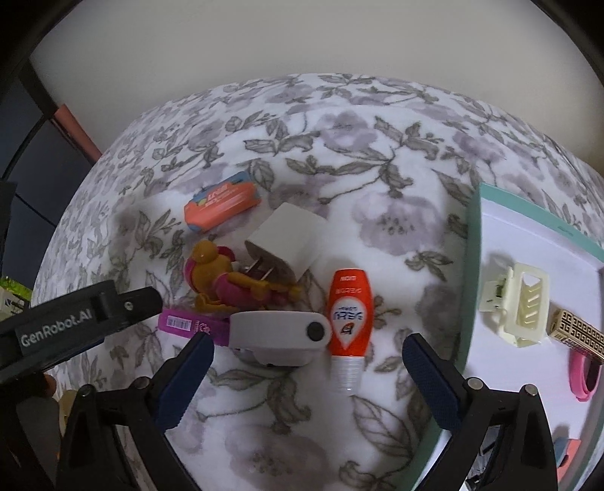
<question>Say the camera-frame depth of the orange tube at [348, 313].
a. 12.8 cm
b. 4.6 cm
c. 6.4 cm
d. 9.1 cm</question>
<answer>a</answer>
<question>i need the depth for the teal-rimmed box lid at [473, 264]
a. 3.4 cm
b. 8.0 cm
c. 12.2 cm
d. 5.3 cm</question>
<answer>c</answer>
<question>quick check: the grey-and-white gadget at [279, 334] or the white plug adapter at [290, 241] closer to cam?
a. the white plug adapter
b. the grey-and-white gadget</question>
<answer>b</answer>
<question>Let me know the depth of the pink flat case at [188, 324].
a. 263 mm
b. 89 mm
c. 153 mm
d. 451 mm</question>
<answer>c</answer>
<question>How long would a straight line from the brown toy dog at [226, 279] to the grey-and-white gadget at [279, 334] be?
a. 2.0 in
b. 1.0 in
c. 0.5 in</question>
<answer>a</answer>
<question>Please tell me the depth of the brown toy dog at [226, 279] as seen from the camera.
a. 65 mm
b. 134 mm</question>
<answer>b</answer>
